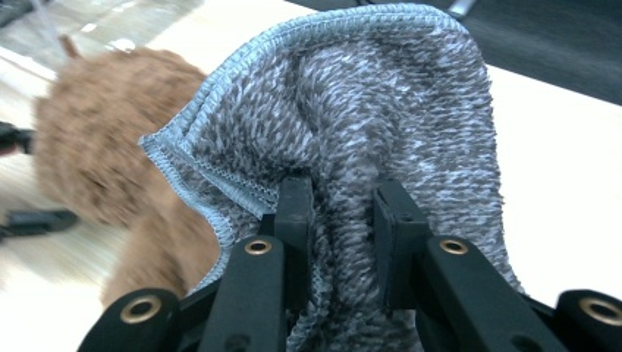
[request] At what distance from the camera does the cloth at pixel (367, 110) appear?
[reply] ~0.11 meters
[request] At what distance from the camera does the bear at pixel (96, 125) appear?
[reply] ~0.20 meters
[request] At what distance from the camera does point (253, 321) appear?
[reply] ~0.05 meters
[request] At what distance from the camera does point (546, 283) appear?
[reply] ~0.25 meters
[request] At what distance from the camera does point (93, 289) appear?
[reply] ~0.25 meters
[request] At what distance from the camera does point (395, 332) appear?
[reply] ~0.09 meters
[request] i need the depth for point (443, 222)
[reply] ~0.11 meters
